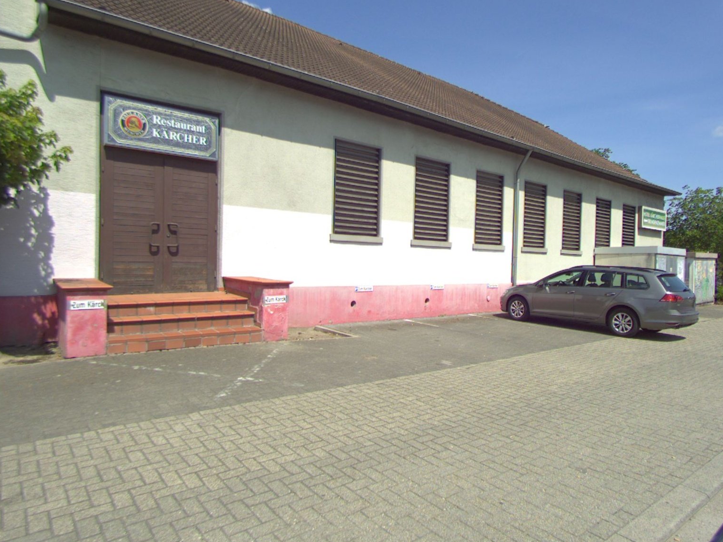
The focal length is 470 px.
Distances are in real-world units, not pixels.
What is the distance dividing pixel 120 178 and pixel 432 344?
19.1ft

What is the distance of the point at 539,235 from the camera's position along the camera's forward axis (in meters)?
15.5

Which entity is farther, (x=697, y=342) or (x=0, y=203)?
(x=697, y=342)

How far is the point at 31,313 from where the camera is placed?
7.10 m

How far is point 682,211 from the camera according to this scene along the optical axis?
88.3 feet

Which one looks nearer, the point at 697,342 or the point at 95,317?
the point at 95,317

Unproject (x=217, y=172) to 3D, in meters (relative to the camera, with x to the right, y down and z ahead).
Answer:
(-2.66, -1.75, 8.82)

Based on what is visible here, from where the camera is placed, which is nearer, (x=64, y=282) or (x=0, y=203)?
(x=0, y=203)

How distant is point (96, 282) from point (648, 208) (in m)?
21.2

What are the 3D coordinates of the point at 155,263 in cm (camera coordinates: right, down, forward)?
(-353, -13, 822)

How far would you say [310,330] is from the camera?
9908mm

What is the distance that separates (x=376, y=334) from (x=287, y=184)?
3.43 meters

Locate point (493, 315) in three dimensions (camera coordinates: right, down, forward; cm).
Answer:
(353, 114, 1243)

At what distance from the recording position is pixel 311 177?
9.94 m

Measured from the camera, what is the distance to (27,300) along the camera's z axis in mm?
7049

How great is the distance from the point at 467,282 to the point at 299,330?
17.8 ft

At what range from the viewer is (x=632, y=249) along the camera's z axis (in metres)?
16.6

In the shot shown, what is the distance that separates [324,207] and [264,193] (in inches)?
55.4

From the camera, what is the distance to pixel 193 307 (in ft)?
24.7

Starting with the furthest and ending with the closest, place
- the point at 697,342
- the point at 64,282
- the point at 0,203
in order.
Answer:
the point at 697,342
the point at 64,282
the point at 0,203

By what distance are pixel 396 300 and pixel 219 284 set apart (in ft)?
14.3

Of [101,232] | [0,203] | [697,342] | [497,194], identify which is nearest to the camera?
[0,203]

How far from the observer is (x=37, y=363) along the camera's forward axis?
5815mm
